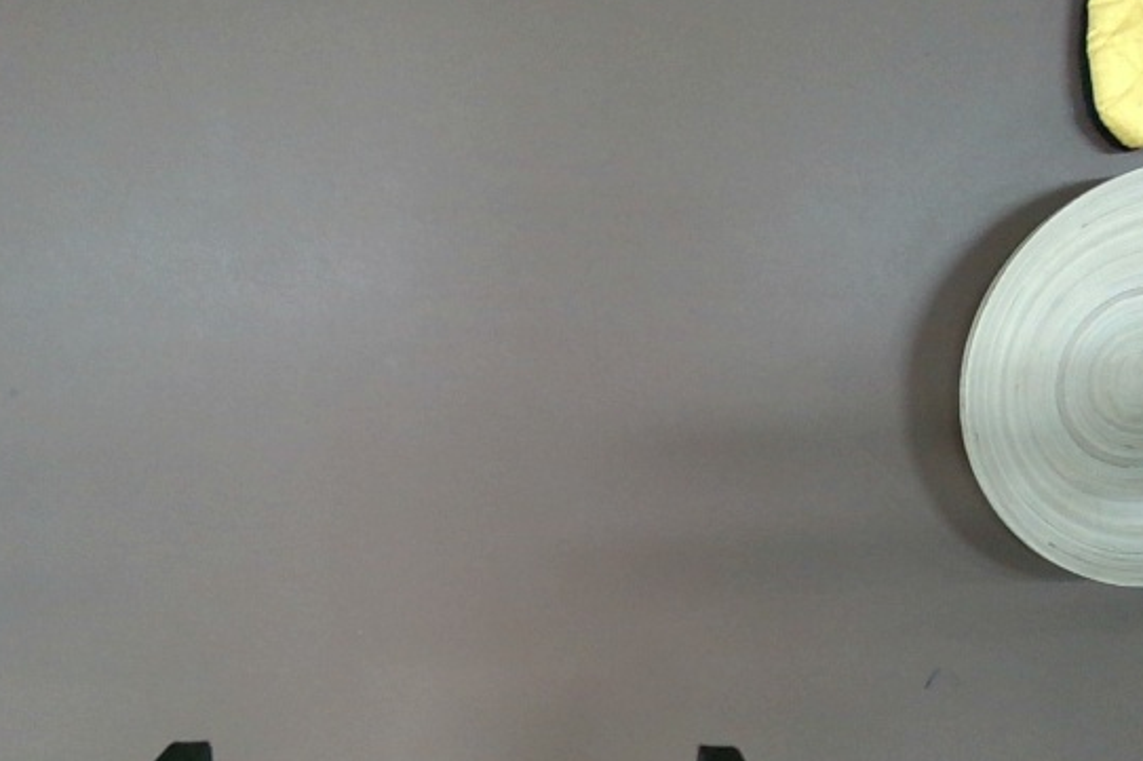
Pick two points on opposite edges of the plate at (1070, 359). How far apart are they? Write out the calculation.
Physical span ≈ 25.6 cm
Edge pixels: (1067, 207), (1067, 568)
Apparent span = 568 - 207 = 361 px
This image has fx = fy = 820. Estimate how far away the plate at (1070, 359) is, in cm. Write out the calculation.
Depth = focal length × physical span / apparent span = 820 × 25.6 / 361 = 58.1 cm
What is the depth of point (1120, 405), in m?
0.592
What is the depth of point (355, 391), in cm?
61.6
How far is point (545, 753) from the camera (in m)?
0.668
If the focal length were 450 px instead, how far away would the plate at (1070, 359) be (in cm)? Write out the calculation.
Depth = focal length × physical span / apparent span = 450 × 25.6 / 361 = 31.9 cm
